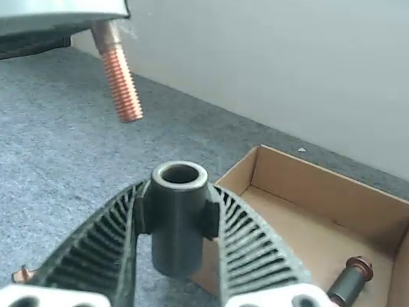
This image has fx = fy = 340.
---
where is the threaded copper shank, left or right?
Left.
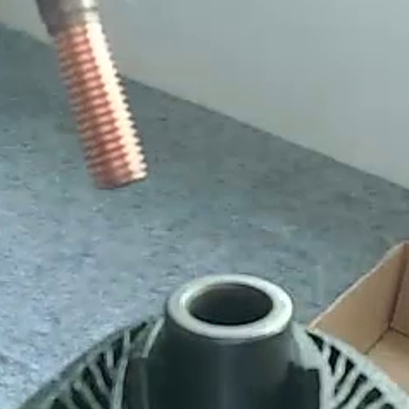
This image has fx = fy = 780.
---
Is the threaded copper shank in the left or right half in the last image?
Left.
